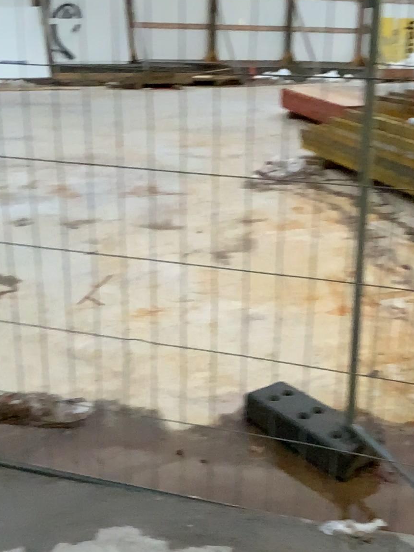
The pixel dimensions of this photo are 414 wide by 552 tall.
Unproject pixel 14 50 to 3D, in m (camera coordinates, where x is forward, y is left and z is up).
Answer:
(2.46, 0.60, 0.71)

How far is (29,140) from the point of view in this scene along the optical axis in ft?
8.39

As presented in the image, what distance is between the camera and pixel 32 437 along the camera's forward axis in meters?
3.30

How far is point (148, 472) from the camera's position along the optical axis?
3.06 meters

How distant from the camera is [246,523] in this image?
2481 millimetres

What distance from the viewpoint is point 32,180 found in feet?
8.58

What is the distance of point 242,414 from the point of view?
3.53 meters

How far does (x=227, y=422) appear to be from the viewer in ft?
11.7

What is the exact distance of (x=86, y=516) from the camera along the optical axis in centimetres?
255

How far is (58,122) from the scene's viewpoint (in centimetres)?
254
